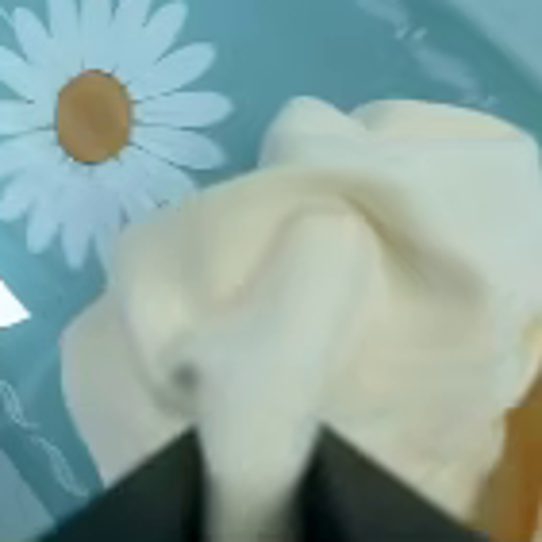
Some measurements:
(1) please estimate depth for the point at (51, 436)
Give it in meters. Just the number.
Solution: 0.402
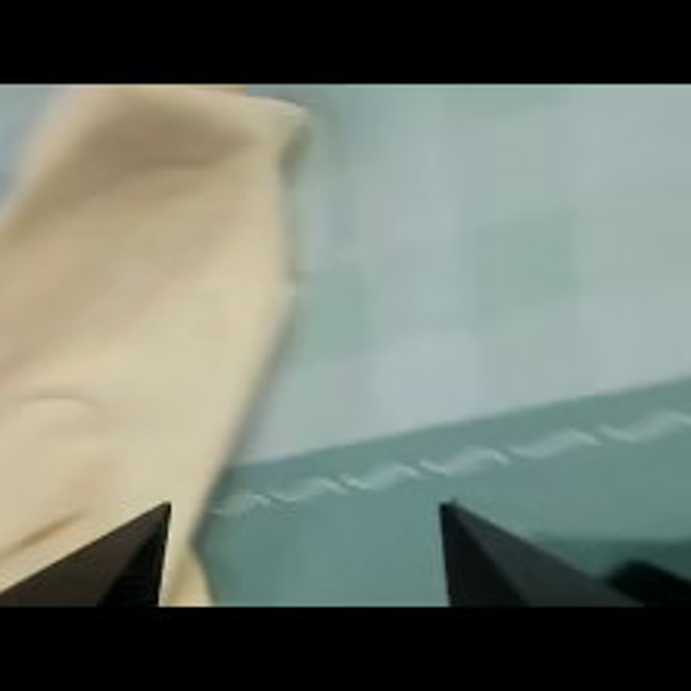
(2) please estimate depth for the point at (60, 533)
Give it in meters. Just the number.
Solution: 0.372
